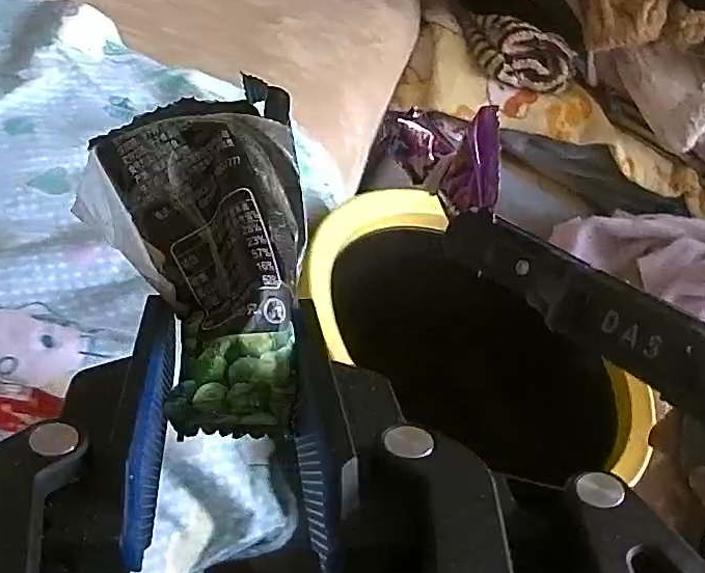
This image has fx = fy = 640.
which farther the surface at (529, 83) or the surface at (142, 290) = The surface at (529, 83)
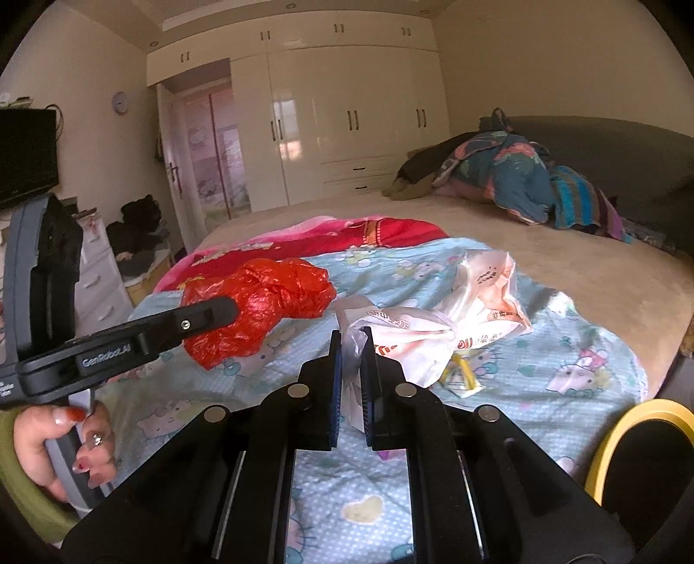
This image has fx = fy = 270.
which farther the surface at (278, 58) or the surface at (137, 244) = The surface at (278, 58)
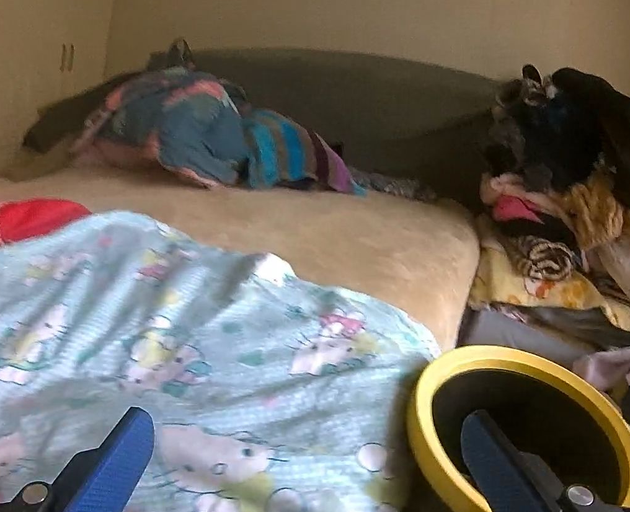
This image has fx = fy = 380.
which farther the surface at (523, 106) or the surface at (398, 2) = The surface at (398, 2)
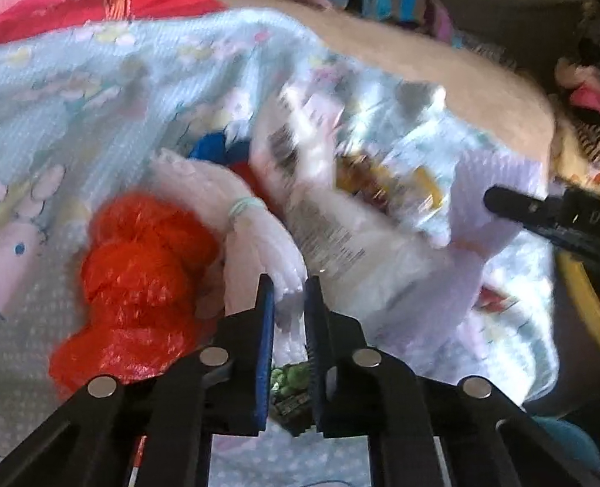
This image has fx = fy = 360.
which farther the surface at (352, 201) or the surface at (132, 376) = The surface at (352, 201)
